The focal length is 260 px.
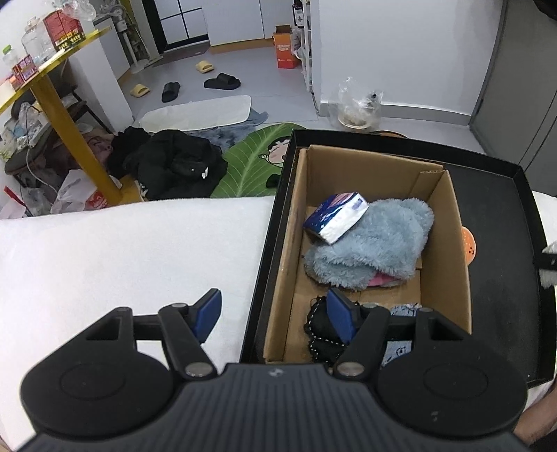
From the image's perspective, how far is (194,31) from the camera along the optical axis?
6.598 feet

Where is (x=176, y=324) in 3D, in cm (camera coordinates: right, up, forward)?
(-3.4, -3.2, 8.2)

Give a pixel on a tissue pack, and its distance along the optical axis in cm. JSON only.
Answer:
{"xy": [336, 217], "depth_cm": 22.1}

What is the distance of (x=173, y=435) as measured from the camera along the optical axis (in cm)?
3.6

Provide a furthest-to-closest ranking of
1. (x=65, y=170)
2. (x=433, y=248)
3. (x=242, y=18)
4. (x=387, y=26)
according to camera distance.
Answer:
(x=242, y=18)
(x=65, y=170)
(x=387, y=26)
(x=433, y=248)

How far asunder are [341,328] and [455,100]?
1.50 metres

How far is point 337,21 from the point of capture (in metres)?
0.77

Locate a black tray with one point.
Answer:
(501,216)

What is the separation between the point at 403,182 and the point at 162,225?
0.31 m

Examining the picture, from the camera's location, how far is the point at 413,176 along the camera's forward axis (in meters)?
0.24

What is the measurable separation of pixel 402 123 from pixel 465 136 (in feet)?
1.32

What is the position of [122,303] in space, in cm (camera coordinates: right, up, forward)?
(-19.6, -9.1, 28.4)

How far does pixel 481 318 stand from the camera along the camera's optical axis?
22.3 cm

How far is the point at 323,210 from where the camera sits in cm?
24.5

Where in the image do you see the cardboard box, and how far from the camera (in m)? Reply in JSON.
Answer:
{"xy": [449, 223], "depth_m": 0.203}

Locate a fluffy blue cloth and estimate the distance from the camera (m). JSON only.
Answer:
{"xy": [373, 243], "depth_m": 0.211}

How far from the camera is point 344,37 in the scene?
2.719 ft

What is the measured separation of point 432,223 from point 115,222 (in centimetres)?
43.0

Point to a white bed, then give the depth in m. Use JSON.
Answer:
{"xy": [122, 250], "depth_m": 0.324}

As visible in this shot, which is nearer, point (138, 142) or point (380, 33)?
point (380, 33)

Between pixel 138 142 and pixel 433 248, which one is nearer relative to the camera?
pixel 433 248

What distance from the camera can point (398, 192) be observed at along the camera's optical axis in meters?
0.26
